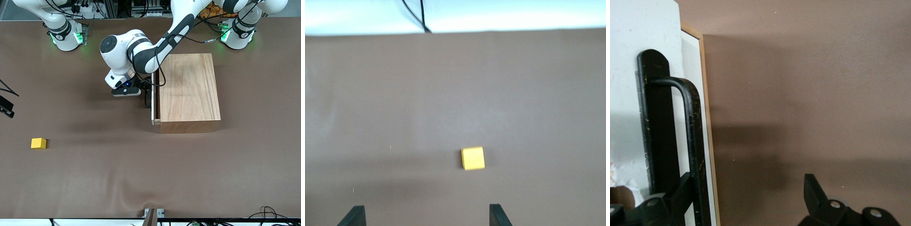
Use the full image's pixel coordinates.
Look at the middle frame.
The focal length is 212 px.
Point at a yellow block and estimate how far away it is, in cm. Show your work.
Location: (473, 158)
Opposite edges: (471, 147), (474, 169)
Apparent span = √((474 - 471)² + (169 - 147)²) = 22 px
Physical span ≈ 5.4 cm
Depth = focal length · physical span / apparent span = 212 · 5.4 / 22 = 52.0 cm
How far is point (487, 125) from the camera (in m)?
0.571
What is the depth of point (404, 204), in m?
0.564
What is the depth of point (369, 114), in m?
0.576
